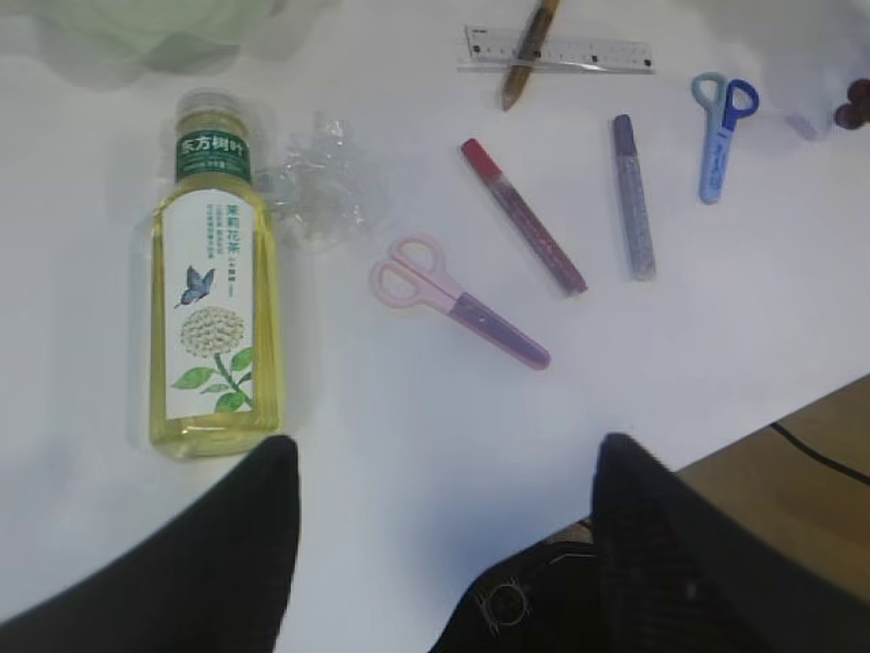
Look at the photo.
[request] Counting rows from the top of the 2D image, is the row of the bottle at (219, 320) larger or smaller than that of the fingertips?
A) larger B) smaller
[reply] B
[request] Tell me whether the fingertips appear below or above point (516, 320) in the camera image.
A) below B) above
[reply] A
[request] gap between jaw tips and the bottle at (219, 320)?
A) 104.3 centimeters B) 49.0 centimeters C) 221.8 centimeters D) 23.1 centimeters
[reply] D
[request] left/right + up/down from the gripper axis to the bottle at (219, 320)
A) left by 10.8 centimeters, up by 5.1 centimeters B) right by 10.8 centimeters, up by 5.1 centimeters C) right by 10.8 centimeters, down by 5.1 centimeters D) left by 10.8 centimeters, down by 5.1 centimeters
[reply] D
